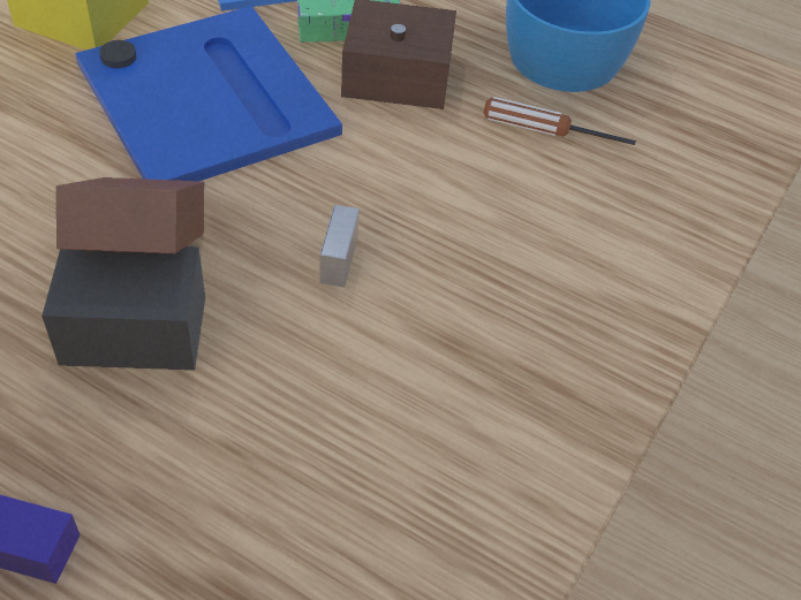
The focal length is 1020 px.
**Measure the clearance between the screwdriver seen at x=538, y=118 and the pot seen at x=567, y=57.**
4 cm.

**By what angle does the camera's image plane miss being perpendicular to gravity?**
40 deg.

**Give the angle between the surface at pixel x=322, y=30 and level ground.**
90 deg.

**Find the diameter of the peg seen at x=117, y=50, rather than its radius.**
3 cm.

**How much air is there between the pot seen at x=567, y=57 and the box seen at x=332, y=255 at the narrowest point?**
24 cm.

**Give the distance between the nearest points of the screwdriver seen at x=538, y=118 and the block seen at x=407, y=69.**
3 cm.

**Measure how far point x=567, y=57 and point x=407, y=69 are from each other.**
14 cm.

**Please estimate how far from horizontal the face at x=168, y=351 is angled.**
90 deg.

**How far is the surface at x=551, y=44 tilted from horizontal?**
86 deg.

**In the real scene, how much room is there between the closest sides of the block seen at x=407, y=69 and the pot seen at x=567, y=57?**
4 cm.

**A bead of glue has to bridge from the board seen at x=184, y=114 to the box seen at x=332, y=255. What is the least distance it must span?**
10 cm.

